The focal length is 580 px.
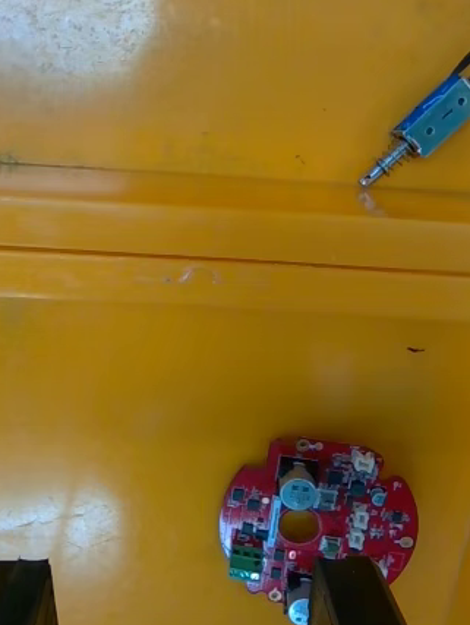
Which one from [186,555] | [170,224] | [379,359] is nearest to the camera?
[170,224]

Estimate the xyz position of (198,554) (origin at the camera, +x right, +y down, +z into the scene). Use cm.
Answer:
(-1.8, 12.0, 28.5)

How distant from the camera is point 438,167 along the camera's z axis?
9.45 inches

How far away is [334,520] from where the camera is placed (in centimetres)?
27.3

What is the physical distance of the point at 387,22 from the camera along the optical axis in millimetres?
220

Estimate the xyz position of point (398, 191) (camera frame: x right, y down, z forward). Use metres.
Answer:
(0.066, -0.050, 0.240)

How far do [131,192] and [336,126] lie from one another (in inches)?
3.46

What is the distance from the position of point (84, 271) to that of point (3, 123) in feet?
0.285

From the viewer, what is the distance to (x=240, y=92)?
0.221 metres

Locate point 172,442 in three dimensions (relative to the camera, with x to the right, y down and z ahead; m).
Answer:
(-0.029, 0.060, 0.265)

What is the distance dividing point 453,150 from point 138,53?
0.131 meters

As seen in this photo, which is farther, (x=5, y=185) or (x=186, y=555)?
(x=186, y=555)

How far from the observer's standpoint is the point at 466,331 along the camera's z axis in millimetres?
265

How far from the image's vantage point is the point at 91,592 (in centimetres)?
28.6

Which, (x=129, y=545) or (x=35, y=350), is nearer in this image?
(x=35, y=350)

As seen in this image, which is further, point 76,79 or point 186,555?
point 186,555

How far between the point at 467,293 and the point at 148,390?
5.38 inches

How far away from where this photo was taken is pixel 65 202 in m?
0.163

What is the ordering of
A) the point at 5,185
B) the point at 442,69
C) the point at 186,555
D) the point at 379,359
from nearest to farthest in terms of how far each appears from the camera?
1. the point at 5,185
2. the point at 442,69
3. the point at 379,359
4. the point at 186,555

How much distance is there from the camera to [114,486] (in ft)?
0.880

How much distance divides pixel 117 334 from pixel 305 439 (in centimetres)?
9.7

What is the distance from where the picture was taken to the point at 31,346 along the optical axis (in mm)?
242

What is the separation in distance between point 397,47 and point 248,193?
0.083 m
